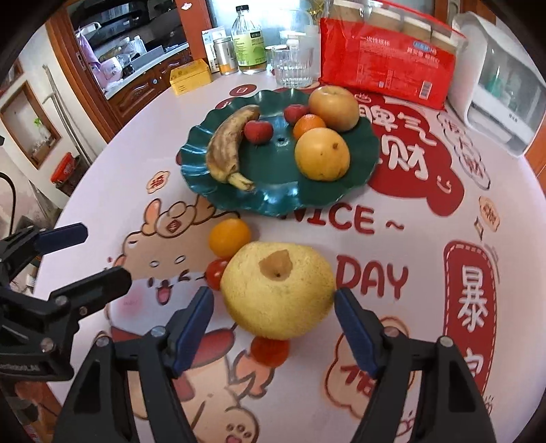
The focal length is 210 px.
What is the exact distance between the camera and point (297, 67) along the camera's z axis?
0.988 feet

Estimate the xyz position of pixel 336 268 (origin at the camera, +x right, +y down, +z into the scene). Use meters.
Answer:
(0.053, 0.029, 0.171)

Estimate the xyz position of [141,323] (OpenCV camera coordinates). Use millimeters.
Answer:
(-130, 87, 161)

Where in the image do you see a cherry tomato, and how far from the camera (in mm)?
[216,273], 156 mm

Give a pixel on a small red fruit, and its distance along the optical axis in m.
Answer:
(270,349), 0.126 m

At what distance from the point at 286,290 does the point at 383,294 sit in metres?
0.101

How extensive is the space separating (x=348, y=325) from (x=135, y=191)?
30.0 centimetres

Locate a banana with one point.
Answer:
(225, 150)

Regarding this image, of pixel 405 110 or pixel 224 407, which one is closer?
pixel 224 407

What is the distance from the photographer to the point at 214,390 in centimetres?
13.1

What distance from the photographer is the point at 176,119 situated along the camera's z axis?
0.330 m

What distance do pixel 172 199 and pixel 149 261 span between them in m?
0.080

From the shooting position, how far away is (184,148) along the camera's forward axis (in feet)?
0.754

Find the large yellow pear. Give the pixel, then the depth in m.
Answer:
[278, 296], 0.107 m

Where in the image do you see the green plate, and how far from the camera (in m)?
(273, 191), 0.201 m

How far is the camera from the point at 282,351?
128mm

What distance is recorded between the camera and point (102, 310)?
0.169m

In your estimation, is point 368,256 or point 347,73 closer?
point 368,256

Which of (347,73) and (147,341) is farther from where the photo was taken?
(347,73)

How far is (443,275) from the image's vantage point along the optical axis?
0.499 feet

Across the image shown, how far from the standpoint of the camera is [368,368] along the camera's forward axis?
2.53 inches

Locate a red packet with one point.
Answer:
(386,65)

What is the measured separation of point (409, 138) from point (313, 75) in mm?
236
